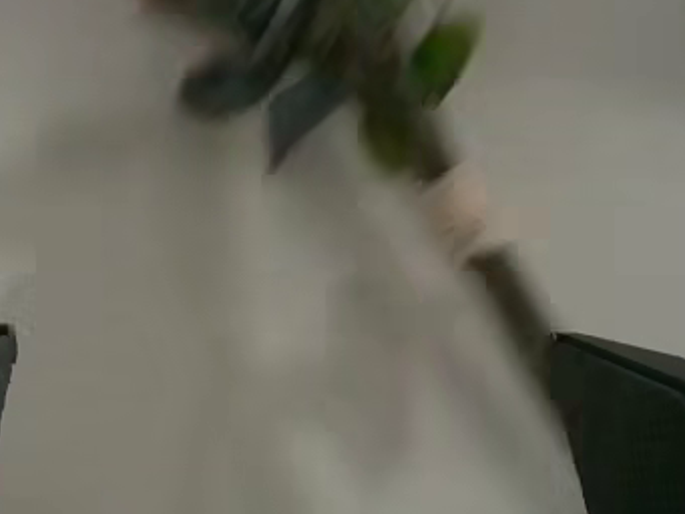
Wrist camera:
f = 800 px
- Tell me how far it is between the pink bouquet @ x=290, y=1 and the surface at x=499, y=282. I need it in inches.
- approx 3.1 in
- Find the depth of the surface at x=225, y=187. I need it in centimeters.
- The camera is 21.3 cm from the surface at x=225, y=187.
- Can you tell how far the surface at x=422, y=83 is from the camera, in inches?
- That's 7.5 in.
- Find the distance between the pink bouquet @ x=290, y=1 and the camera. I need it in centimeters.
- It's roughly 18.1 cm from the lens.
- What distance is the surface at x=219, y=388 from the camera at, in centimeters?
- 18.6 cm from the camera.
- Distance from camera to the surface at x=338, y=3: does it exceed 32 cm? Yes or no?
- No
